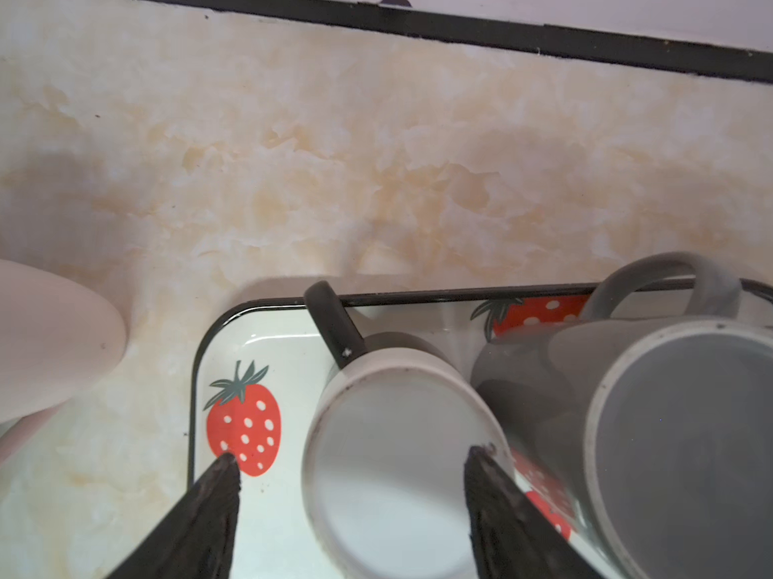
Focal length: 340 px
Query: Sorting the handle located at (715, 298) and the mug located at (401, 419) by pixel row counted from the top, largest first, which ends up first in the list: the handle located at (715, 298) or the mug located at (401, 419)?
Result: The mug.
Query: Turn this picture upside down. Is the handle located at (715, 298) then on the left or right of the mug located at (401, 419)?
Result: Left.
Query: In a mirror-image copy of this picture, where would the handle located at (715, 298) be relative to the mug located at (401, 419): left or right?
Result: Left.
